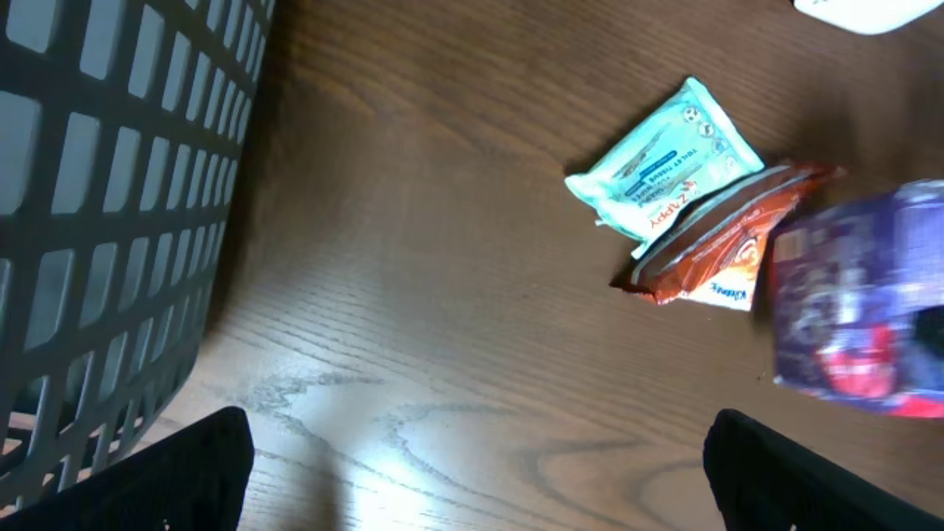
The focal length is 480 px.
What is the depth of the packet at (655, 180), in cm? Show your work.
Physical size ≈ 12.4 cm
Endpoints: (603, 223), (729, 120)
Apparent size = √((729 − 603)² + (223 − 120)²) = 163 px
Depth = focal length × physical size ÷ apparent size = 480 × 12.4 ÷ 163 = 36.5 cm
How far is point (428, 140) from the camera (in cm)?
33.9
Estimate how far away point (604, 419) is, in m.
0.387
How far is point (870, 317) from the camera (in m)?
0.275
